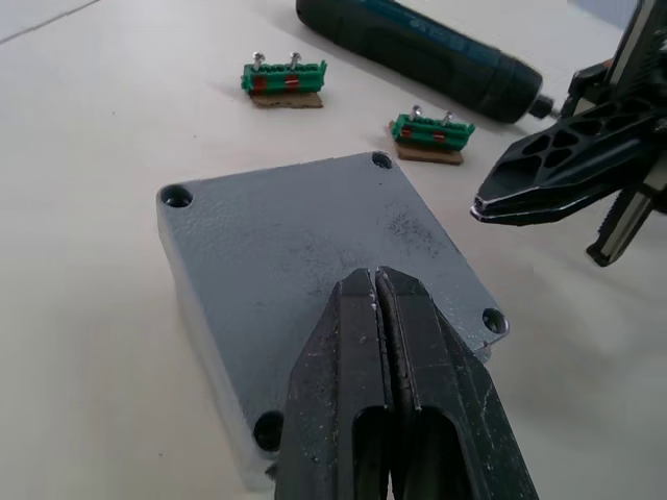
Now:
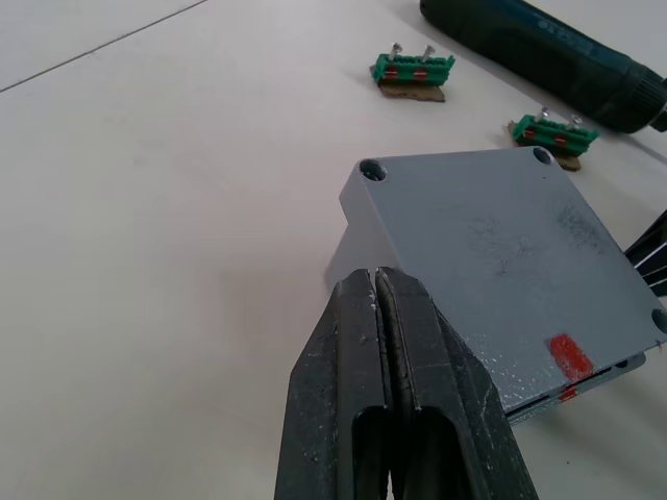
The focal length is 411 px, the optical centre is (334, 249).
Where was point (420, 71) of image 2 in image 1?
[292, 79]
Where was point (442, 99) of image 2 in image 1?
[319, 105]
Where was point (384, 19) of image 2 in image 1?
[258, 26]
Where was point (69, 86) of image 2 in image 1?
out of view
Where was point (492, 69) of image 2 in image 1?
[375, 70]
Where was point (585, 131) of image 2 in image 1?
[462, 126]
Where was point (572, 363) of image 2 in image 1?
hidden
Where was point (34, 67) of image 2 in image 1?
out of view
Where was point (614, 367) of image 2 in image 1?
hidden
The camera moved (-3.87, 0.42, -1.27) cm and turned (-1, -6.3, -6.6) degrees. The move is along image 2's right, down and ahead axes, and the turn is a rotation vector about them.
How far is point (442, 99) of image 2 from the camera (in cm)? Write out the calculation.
Same point in image 1: (319, 105)
Lens distortion: small
Without the rotation = (319, 105) rotated by (1, 6.3, 6.6) degrees = (381, 98)
Parallax in x = 381 - 442 = -61 px
Pixels from centre = 381 - 334 = 47 px
Depth = (focal length × move right - pixels from centre × move ahead) / parallax = (411 × (-3.87) - 47 × (-1.27)) / (-61) = (-1590.57 - (-59.69)) / (-61) = -1530.88 / (-61) = 25.1 cm
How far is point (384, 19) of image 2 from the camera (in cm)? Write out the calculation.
Same point in image 1: (258, 26)
Lens distortion: small
Without the rotation = (258, 26) rotated by (1, 6.3, 6.6) degrees = (330, 14)
Parallax in x = 330 - 384 = -54 px
Pixels from centre = 330 - 334 = -4 px
Depth = (focal length × move right - pixels from centre × move ahead) / parallax = (411 × (-3.87) - (-4) × (-1.27)) / (-54) = (-1590.57 - 5.08) / (-54) = -1595.65 / (-54) = 29.5 cm
